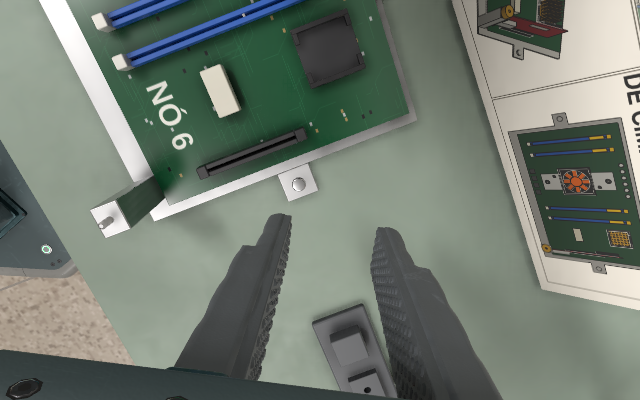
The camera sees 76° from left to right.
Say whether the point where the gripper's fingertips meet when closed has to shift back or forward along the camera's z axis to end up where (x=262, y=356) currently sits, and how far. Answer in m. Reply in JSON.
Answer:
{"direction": "back", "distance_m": 0.084}

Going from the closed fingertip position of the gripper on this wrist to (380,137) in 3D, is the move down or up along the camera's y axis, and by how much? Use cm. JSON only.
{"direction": "up", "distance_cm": 6.6}

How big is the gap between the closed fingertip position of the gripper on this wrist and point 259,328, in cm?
10.1

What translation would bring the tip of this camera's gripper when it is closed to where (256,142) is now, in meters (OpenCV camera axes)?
(-0.048, -0.060, 0.069)

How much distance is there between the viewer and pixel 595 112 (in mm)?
233

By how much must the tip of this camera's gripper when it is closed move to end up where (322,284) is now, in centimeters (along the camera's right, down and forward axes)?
(-0.4, 4.4, 11.2)

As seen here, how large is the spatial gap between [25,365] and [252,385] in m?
0.039

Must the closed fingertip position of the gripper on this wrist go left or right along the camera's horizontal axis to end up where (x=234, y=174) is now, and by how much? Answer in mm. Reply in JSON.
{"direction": "left", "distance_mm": 64}

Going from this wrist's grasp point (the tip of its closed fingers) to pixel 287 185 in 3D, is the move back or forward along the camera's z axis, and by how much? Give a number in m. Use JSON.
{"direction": "forward", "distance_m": 0.086}

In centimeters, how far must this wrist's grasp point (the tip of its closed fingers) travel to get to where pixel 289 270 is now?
11.5

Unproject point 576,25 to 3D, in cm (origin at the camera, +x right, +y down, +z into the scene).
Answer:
(13.6, -9.3, 21.9)

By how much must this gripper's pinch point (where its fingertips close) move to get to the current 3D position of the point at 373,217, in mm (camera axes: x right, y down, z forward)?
(34, -9, 101)

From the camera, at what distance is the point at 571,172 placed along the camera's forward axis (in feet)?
0.857

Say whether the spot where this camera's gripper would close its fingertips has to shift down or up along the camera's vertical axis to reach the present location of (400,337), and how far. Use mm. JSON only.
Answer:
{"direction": "down", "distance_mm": 22}

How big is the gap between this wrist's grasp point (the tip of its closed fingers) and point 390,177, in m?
0.111

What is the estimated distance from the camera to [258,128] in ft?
0.898

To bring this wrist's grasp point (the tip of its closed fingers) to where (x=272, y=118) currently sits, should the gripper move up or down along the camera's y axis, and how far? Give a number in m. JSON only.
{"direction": "up", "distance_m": 0.076}

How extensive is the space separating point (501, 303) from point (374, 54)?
0.222 meters

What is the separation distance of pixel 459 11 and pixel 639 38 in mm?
102

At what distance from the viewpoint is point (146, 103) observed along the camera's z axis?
265 millimetres
